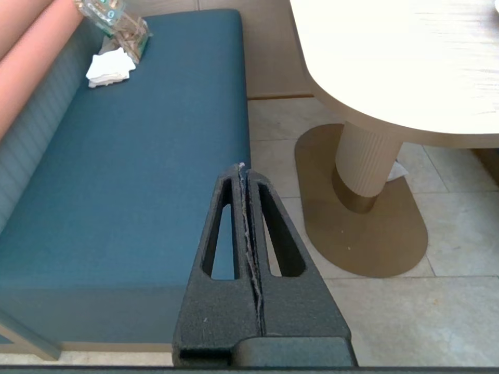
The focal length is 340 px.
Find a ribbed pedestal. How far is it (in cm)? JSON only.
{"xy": [365, 166], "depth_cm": 104.6}
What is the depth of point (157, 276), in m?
0.56
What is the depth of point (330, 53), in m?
0.46
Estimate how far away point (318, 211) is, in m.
1.21
